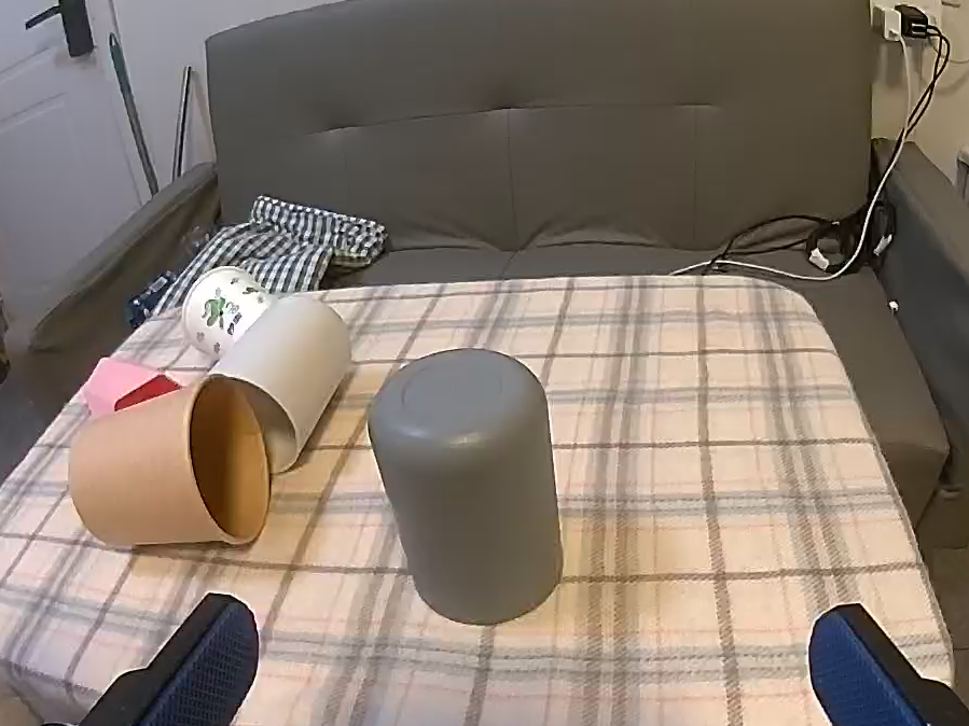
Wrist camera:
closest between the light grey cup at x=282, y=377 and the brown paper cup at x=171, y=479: brown paper cup
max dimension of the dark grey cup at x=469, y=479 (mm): 117
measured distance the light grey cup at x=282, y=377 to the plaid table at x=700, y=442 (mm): 233
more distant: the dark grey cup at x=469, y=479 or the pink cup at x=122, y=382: pink cup
